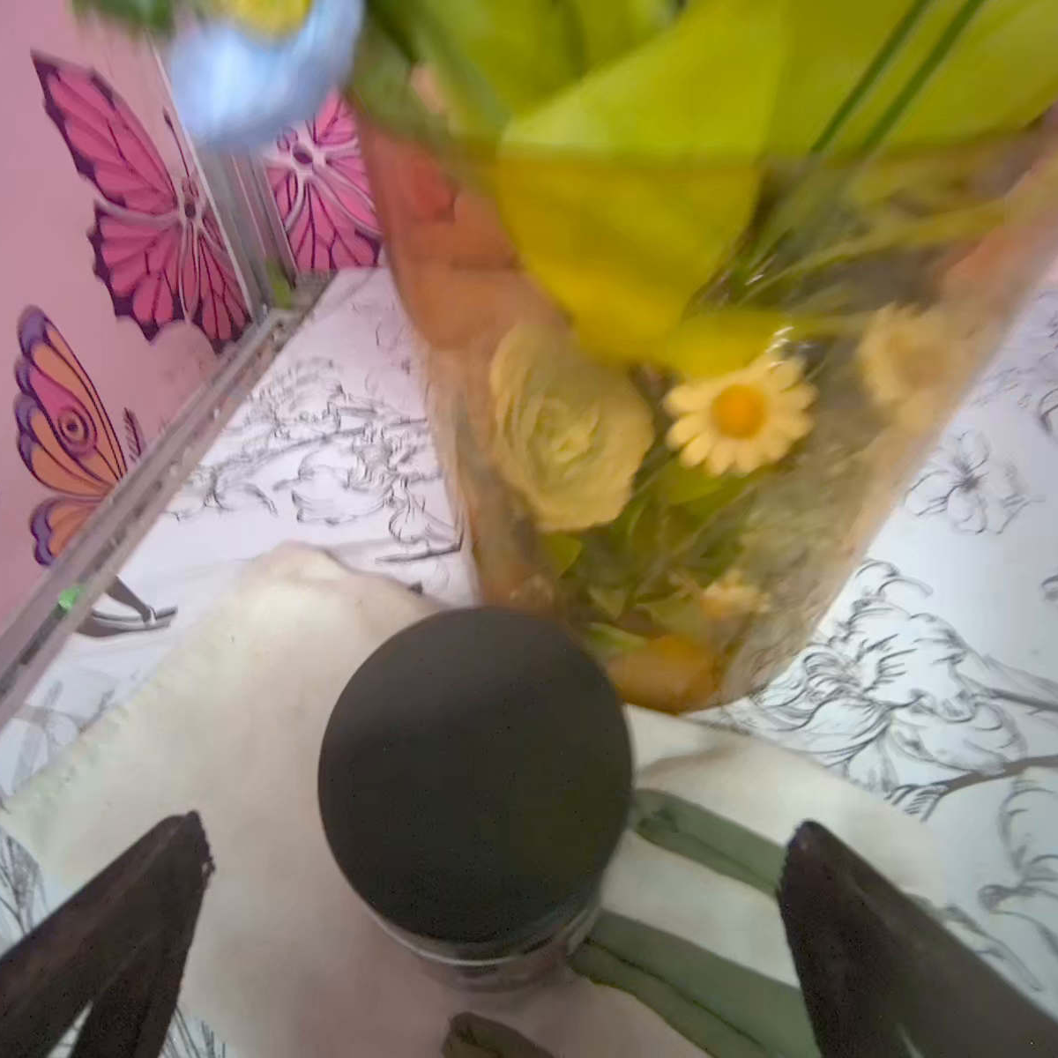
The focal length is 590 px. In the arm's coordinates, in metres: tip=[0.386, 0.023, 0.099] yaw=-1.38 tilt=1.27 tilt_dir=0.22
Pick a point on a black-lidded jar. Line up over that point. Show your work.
Black-lidded jar: pixel (474, 778)
Going straight down, the gripper lands at: (506, 903)
Error right in the image ≈ -0.006 m
Error up in the image ≈ 0.022 m
Image right, in the arm's axes = (cos(yaw), sin(yaw)) = (cos(-1.38), sin(-1.38)) = (0.190, -0.982)
Image up, in the arm's axes = (-sin(yaw), cos(yaw)) = (0.982, 0.190)
Move = error right * image right + error up * image up = -0.006 * (0.190, -0.982) + 0.022 * (0.982, 0.190) = (0.020, 0.010) m
Target = tip + move = (0.386, 0.023) + (0.020, 0.010) = (0.406, 0.033) m
Length of the move = sqrt(0.020^2 + 0.010^2) = 0.022 m
Lined up to begin with (within 0.02 m)? 0.022 >= 0.02, so no
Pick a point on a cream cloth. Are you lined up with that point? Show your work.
Cream cloth: pixel (226, 733)
Going straight down, the gripper lands at: (506, 903)
Error right in the image ≈ -0.101 m
Error up in the image ≈ 0.066 m
Image right, in the arm's axes = (cos(yaw), sin(yaw)) = (cos(-1.38), sin(-1.38)) = (0.190, -0.982)
Image up, in the arm's axes = (-sin(yaw), cos(yaw)) = (0.982, 0.190)
Move = error right * image right + error up * image up = -0.101 * (0.190, -0.982) + 0.066 * (0.982, 0.190) = (0.046, 0.112) m
Target = tip + move = (0.386, 0.023) + (0.046, 0.112) = (0.432, 0.135) m
Length of the move = sqrt(0.046^2 + 0.112^2) = 0.121 m
Lined up (within 0.02 m)? 0.121 >= 0.02, so no
